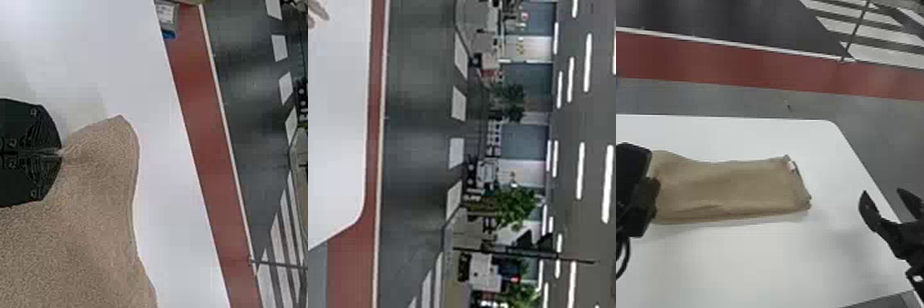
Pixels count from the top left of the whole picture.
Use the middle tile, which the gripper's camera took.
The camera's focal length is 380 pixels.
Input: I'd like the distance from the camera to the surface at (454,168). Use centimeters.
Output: 738.9
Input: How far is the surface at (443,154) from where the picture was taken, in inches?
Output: 241.9
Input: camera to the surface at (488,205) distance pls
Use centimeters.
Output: 909.0
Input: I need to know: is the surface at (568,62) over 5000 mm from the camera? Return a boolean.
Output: true
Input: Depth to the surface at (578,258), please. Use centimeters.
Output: 843.8
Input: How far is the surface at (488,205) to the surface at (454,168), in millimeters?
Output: 2101
